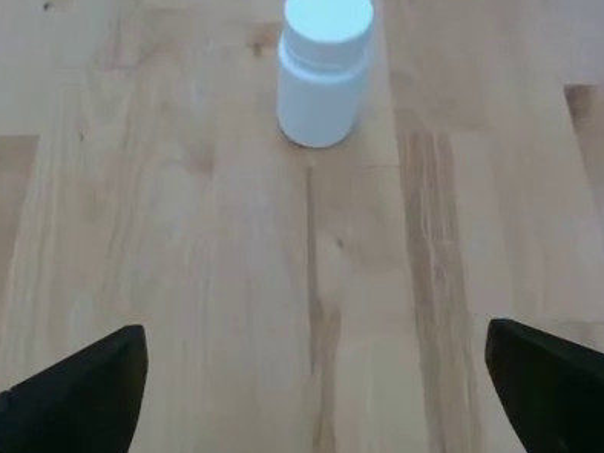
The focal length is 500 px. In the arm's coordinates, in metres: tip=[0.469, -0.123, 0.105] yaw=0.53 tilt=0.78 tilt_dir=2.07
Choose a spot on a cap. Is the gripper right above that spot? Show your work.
Cap: at (327, 6)
Where the gripper would land: (285, 405)
Gap right in the picture ≈ 0.014 m
Gap up in the picture ≈ 0.143 m
Picture right, in the arm's axes = (cos(yaw), sin(yaw)) = (cos(0.53), sin(0.53)) = (0.863, 0.506)
Picture up, in the arm's axes = (-sin(yaw), cos(yaw)) = (-0.506, 0.863)
Move = gap right * picture right + gap up * picture up = 0.014 * (0.863, 0.506) + 0.143 * (-0.506, 0.863) = (-0.060, 0.130) m
Target = tip + move = (0.469, -0.123) + (-0.060, 0.130) = (0.409, 0.007) m
Distance to move = sqrt((-0.060)^2 + 0.130^2) = 0.143 m
Lined up (within 0.02 m)? 0.143 >= 0.02, so no
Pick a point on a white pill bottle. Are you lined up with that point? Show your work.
White pill bottle: at (327, 45)
Where the gripper would land: (285, 405)
Gap right in the picture ≈ 0.014 m
Gap up in the picture ≈ 0.125 m
Picture right, in the arm's axes = (cos(yaw), sin(yaw)) = (cos(0.53), sin(0.53)) = (0.863, 0.506)
Picture up, in the arm's axes = (-sin(yaw), cos(yaw)) = (-0.506, 0.863)
Move = gap right * picture right + gap up * picture up = 0.014 * (0.863, 0.506) + 0.125 * (-0.506, 0.863) = (-0.051, 0.115) m
Target = tip + move = (0.469, -0.123) + (-0.051, 0.115) = (0.418, -0.008) m
Distance to move = sqrt((-0.051)^2 + 0.115^2) = 0.126 m
Lined up (within 0.02 m)? 0.126 >= 0.02, so no
